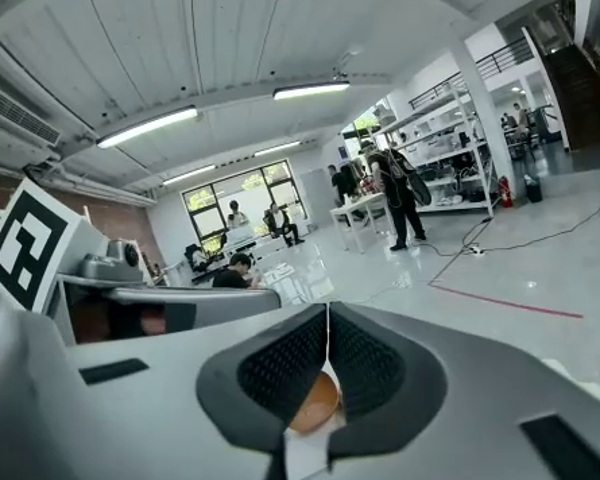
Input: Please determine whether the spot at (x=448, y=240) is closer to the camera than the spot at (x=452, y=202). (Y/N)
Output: Y
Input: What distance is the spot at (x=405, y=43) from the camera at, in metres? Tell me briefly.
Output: About 2.06 m from the camera.
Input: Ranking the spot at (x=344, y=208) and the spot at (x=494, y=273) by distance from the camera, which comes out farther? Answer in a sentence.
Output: The farther one is the spot at (x=344, y=208).
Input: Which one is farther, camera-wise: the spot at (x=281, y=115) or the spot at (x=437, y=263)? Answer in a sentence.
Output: My answer is the spot at (x=281, y=115).
